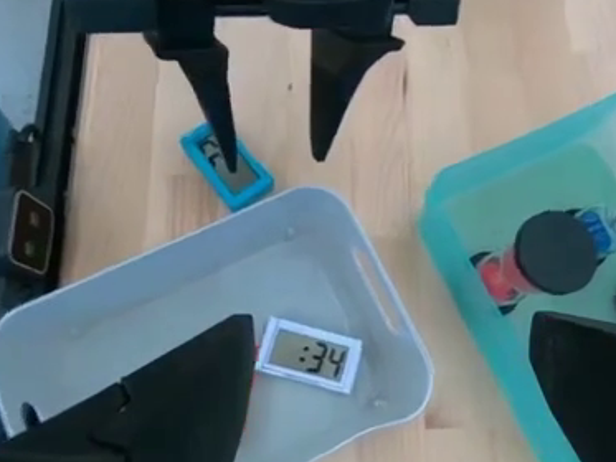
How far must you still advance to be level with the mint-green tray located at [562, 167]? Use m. Looking down the gripper's axis, the fingertips are behind the mint-green tray by 0.317 m.
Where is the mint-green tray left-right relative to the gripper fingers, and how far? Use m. The lateral move that lines the hand up with the mint-green tray is 0.154 m to the right.
